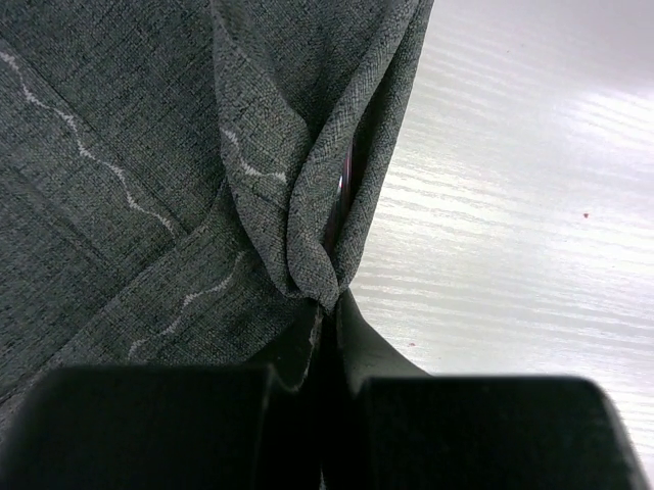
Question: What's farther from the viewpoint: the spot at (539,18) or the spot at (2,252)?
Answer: spot at (539,18)

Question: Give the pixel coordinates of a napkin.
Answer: (154,123)

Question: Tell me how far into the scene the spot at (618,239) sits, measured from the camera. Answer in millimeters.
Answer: 181

